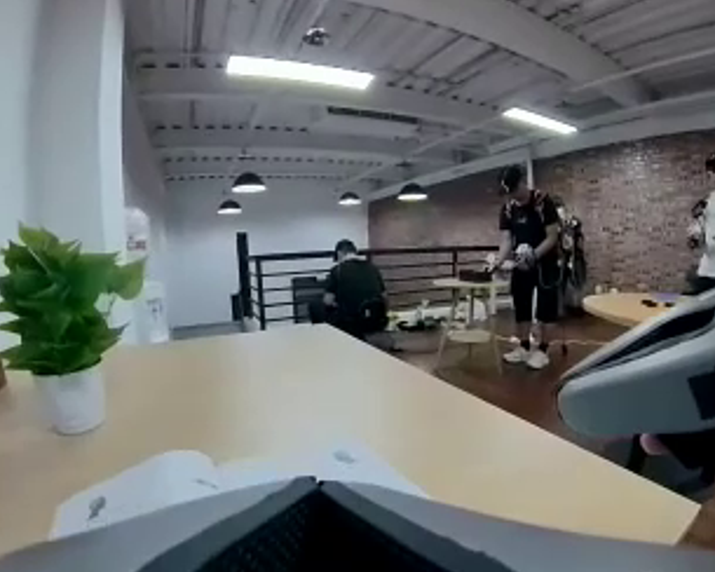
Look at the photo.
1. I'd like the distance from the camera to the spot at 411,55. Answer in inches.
133.6 in
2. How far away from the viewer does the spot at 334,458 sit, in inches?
14.3 in
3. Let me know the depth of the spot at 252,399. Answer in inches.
21.2 in
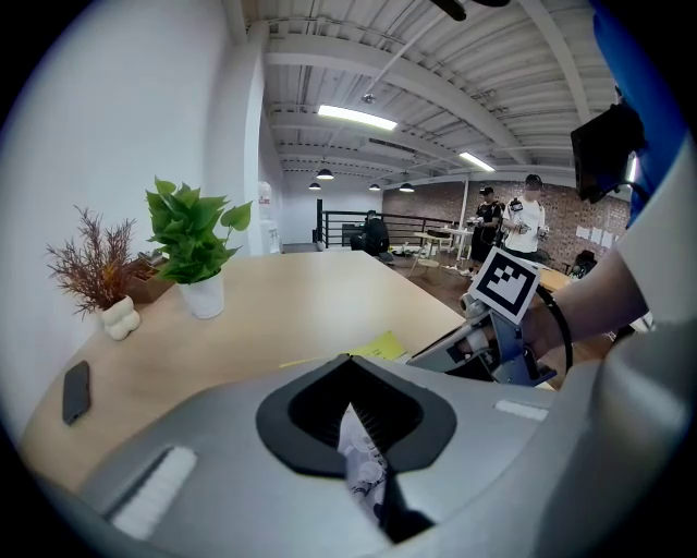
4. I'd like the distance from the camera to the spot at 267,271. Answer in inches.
23.0 in
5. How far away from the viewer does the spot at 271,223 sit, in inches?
77.0 in
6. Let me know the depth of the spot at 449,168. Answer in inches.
165.0 in
